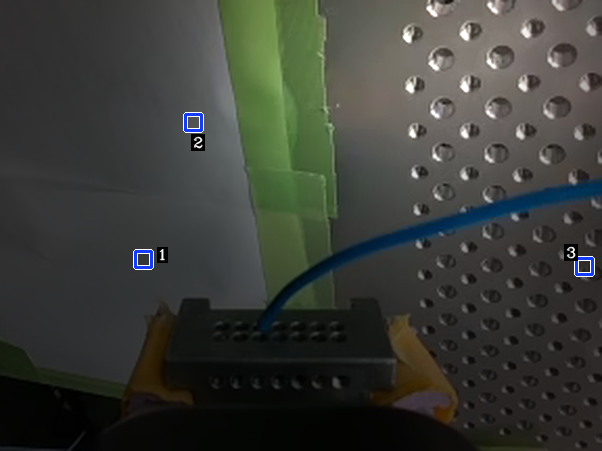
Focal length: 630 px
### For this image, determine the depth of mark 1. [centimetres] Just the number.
38.1

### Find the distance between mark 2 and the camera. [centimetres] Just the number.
29.7

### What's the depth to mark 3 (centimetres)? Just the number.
28.0

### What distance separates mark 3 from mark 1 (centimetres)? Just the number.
24.2

